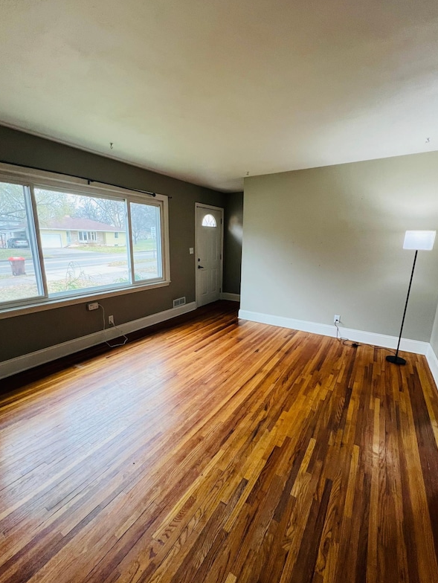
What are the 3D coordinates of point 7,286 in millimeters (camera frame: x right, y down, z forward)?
(-2266, -48, 2664)

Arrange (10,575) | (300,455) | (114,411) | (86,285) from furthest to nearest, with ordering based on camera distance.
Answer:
(86,285), (114,411), (300,455), (10,575)

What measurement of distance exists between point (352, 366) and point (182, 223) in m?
3.67

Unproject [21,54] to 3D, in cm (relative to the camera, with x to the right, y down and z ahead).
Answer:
(-117, -140, 150)

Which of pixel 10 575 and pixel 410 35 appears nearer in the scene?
pixel 10 575

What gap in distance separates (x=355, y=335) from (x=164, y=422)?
302 centimetres

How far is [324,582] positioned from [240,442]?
2.80 ft

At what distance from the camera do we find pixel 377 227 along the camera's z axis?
3452mm

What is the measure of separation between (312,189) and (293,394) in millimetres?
2947

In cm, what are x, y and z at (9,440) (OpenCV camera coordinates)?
(-157, 112, 184)

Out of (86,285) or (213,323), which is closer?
(86,285)

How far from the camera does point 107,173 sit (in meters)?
3.47

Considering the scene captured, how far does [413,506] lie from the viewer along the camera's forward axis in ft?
4.71

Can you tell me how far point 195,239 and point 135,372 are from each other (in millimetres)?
3165

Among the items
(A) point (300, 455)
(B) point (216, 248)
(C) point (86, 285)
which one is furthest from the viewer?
(B) point (216, 248)

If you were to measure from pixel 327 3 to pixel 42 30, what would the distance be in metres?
1.44

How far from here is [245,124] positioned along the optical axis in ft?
7.80

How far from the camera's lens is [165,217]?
4.43 meters

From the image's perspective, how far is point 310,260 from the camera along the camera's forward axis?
3971 mm

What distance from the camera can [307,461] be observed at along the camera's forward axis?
5.65 feet

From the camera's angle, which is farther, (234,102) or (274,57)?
(234,102)

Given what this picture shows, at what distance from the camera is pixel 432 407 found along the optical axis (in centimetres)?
233

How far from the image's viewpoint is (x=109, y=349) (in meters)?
3.44
